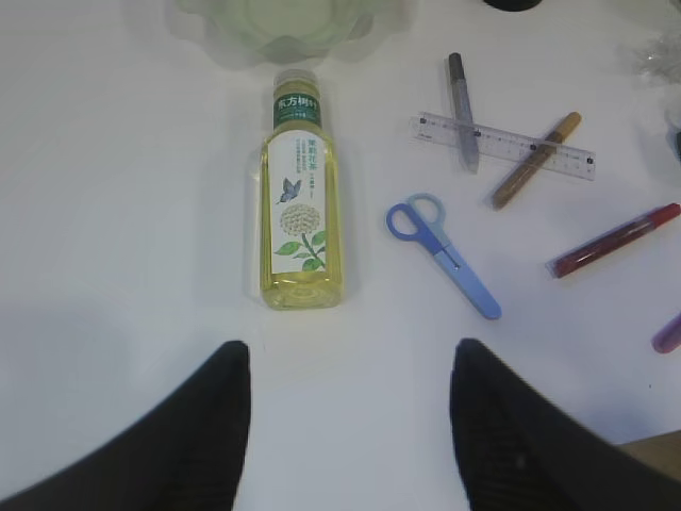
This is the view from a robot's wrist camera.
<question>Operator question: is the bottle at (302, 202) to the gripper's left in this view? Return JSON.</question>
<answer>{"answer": true}</answer>
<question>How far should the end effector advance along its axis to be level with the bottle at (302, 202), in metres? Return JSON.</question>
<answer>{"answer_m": 0.26}</answer>
